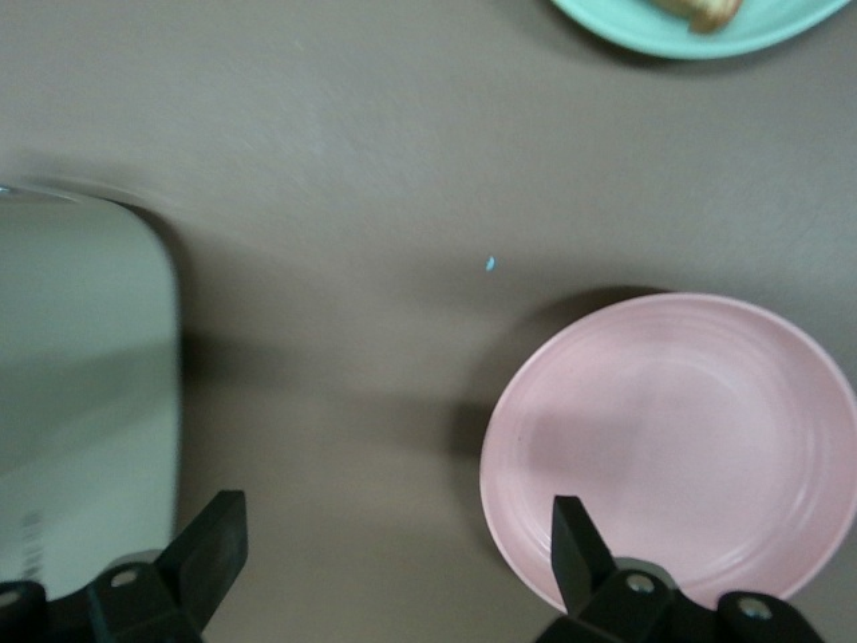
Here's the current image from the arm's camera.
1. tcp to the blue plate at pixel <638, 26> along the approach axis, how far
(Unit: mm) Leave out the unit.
95
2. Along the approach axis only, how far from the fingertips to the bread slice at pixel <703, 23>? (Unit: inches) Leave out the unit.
3.4
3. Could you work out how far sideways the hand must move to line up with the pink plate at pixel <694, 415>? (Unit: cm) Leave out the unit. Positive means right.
+15.9
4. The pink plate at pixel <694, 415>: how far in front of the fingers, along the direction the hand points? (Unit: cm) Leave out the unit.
13.0
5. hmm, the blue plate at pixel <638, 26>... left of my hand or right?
right
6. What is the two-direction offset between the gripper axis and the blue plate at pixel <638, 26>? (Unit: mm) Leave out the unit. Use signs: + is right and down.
[+107, -196]
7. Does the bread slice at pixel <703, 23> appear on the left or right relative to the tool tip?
right
